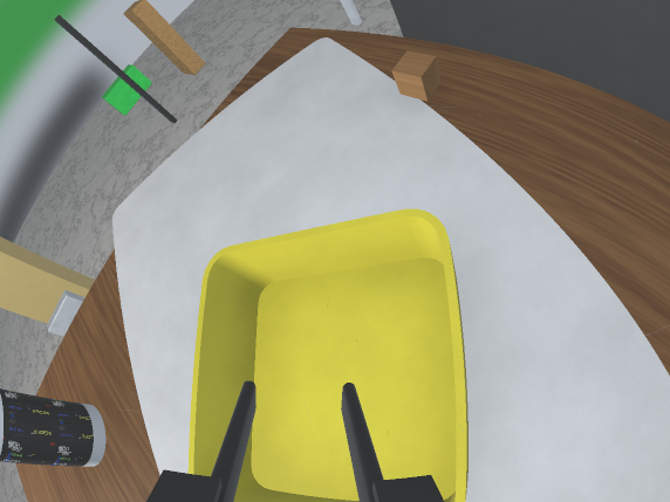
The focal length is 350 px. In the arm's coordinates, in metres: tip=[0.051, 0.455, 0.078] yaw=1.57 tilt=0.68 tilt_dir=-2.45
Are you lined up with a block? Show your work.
Block: pixel (417, 75)
Where the gripper would land if lowered straight down: (352, 397)
Gap right in the picture ≈ 0.073 m
Gap up in the picture ≈ 0.218 m
Picture right, in the arm's axes = (cos(yaw), sin(yaw)) = (cos(1.57), sin(1.57)) = (0.001, 1.000)
Picture up, in the arm's axes = (-sin(yaw), cos(yaw)) = (-1.000, 0.001)
Move = gap right * picture right + gap up * picture up = 0.073 * (0.001, 1.000) + 0.218 * (-1.000, 0.001) = (-0.218, 0.073) m
Target = tip + move = (0.051, 0.455) + (-0.218, 0.073) = (-0.167, 0.528) m
Distance to move = sqrt((-0.218)^2 + 0.073^2) = 0.230 m
Lined up (within 0.02 m)? 0.230 >= 0.02, so no
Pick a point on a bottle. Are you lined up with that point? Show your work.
Bottle: pixel (16, 426)
Where the gripper would land if lowered straight down: (352, 397)
Gap right in the picture ≈ -0.252 m
Gap up in the picture ≈ -0.058 m
Picture right, in the arm's axes = (cos(yaw), sin(yaw)) = (cos(1.57), sin(1.57)) = (0.001, 1.000)
Picture up, in the arm's axes = (-sin(yaw), cos(yaw)) = (-1.000, 0.001)
Move = gap right * picture right + gap up * picture up = -0.252 * (0.001, 1.000) + (-0.058) * (-1.000, 0.001) = (0.058, -0.252) m
Target = tip + move = (0.051, 0.455) + (0.058, -0.252) = (0.109, 0.203) m
Distance to move = sqrt(0.058^2 + (-0.252)^2) = 0.259 m
Lined up (within 0.02 m)? 0.259 >= 0.02, so no
